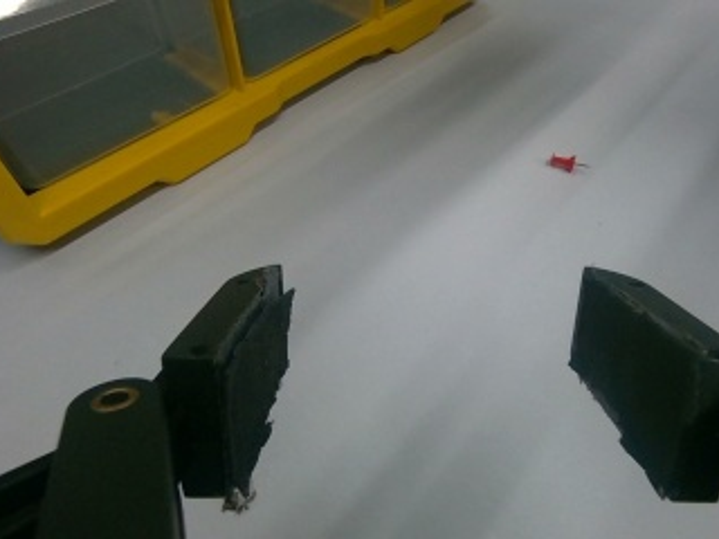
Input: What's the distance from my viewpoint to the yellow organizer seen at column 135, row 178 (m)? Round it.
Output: 0.25 metres
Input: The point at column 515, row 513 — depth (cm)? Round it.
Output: 17 centimetres
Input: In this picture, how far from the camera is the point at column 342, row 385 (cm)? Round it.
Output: 20 centimetres
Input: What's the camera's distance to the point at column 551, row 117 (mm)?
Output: 309 millimetres
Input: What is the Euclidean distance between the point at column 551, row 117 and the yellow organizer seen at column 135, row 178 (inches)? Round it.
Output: 10 inches
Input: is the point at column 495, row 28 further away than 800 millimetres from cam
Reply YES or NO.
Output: NO
